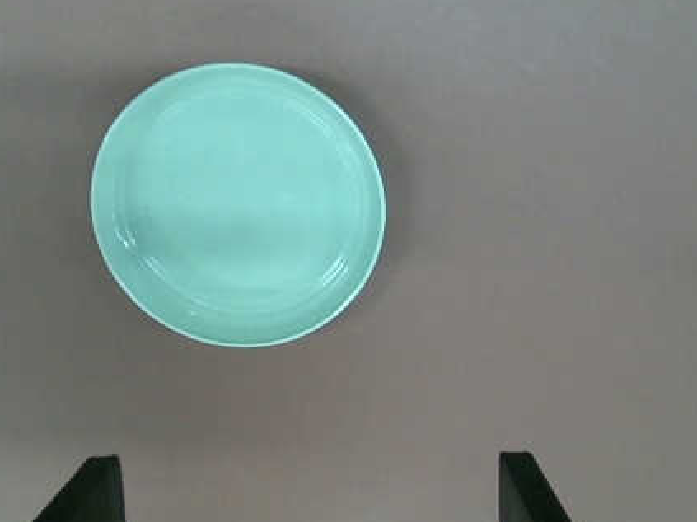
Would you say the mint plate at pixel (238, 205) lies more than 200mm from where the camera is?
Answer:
yes
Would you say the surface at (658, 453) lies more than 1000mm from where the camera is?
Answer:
no
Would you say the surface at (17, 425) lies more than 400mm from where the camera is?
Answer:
yes
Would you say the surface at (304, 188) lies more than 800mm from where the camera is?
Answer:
no
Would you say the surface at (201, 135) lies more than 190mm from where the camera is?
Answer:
yes
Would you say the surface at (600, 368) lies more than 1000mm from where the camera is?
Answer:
no
